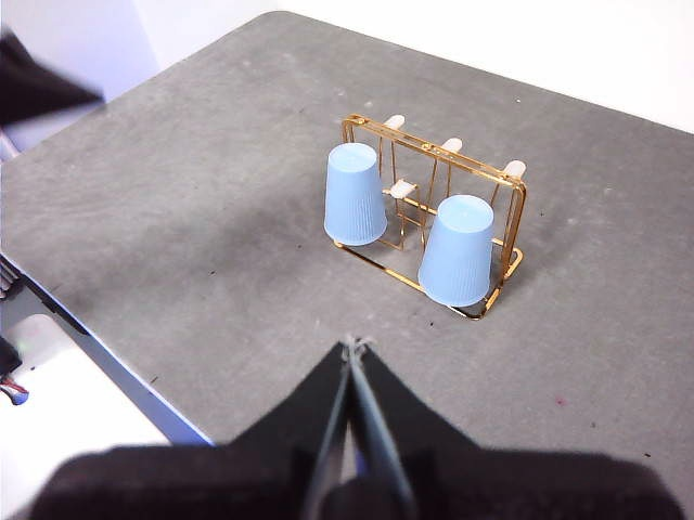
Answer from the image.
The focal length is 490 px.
Say how far the spot at pixel (191, 353) is from the cups at pixel (355, 195).
1) 47.1 cm
2) 83.2 cm
3) 26.7 cm
Answer:
3
Can you tell how far the spot at pixel (201, 308) is from the camera?
1) 29.9 cm
2) 61.5 cm
Answer:
2
Which is more close to camera, the spot at pixel (308, 209) or the rack at pixel (515, 216)?
1) the rack at pixel (515, 216)
2) the spot at pixel (308, 209)
Answer:
1
How far is the cups at pixel (355, 195) from where the picture was taken?
1) 35.1 cm
2) 23.1 cm
3) 53.3 cm
Answer:
3
Where along the depth axis is the spot at pixel (629, 329), counting from the camera?
1) 55.4 cm
2) 21.0 cm
3) 34.1 cm
4) 89.9 cm
Answer:
1
Camera-to-spot at pixel (191, 353) range?
1) 24.8 cm
2) 37.8 cm
3) 57.5 cm
Answer:
3
